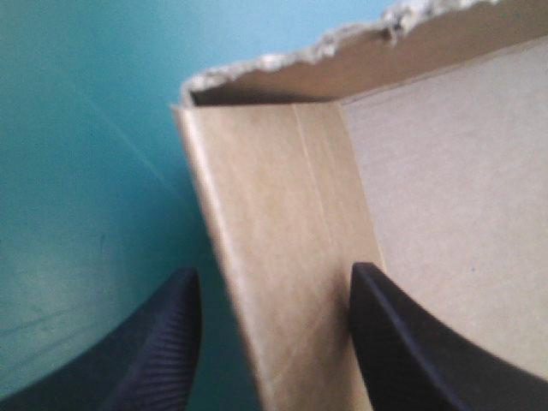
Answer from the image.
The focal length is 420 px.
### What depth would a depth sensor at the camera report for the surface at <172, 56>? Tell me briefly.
Estimated at 7.0 inches.

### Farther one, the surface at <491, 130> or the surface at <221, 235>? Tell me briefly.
Probably the surface at <491, 130>.

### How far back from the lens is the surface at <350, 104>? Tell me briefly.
Approximately 6.9 inches.

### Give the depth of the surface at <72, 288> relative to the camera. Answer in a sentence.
That's 7.1 inches.

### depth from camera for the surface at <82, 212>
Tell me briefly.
Estimated at 7.1 inches.

